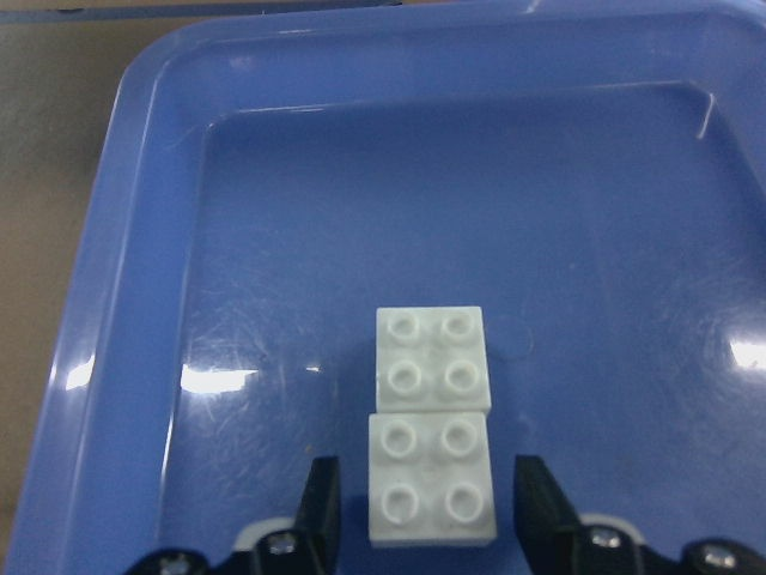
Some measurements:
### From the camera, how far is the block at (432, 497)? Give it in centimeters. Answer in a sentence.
The block at (432, 497) is at a depth of 14.2 cm.

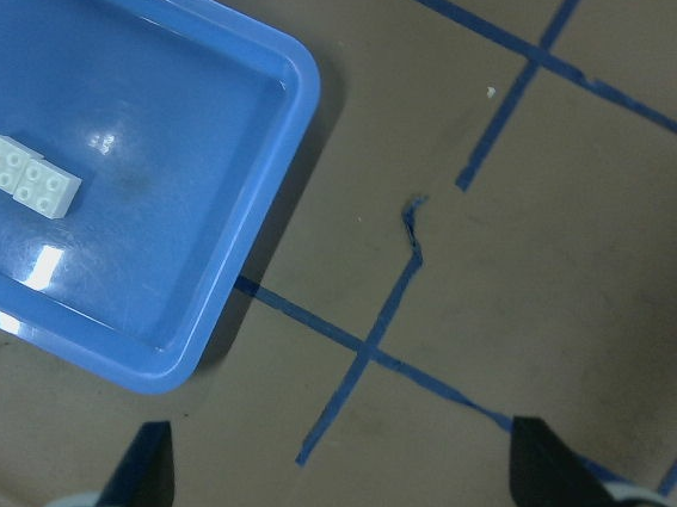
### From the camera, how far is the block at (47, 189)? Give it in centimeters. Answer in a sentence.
The block at (47, 189) is at a depth of 38.8 cm.

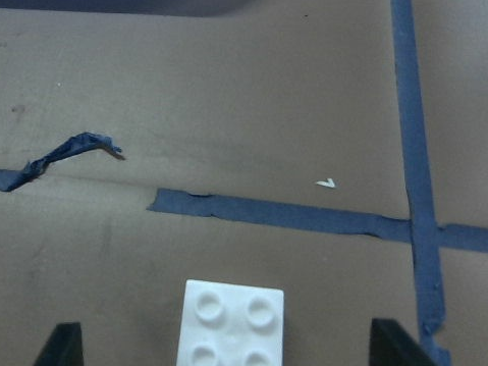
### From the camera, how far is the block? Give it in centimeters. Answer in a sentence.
The block is at a depth of 14.4 cm.

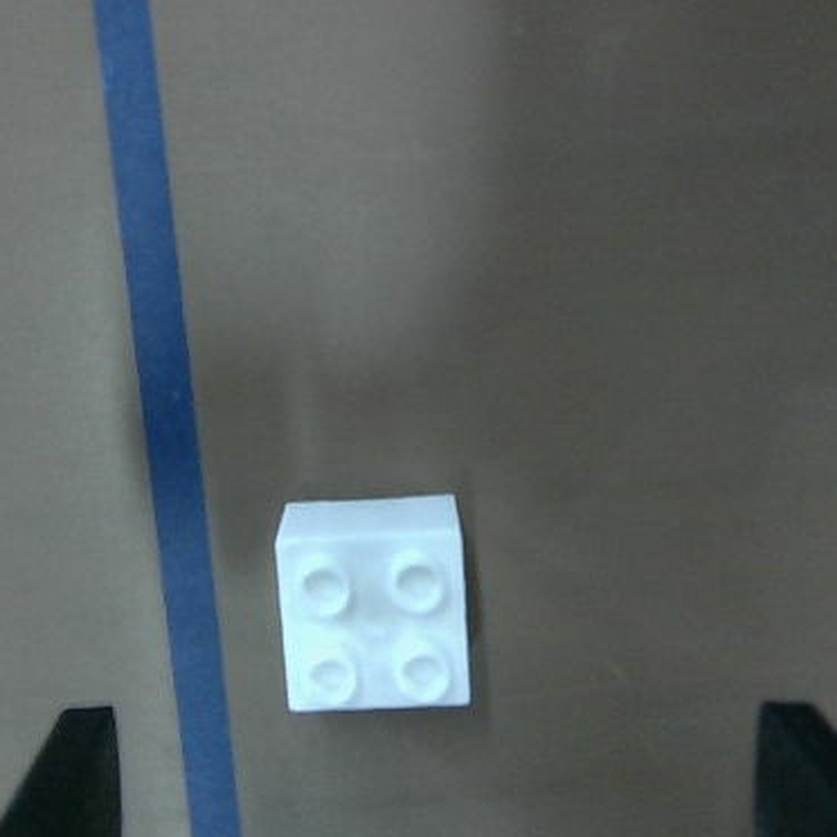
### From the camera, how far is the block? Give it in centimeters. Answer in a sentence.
The block is at a depth of 18.1 cm.

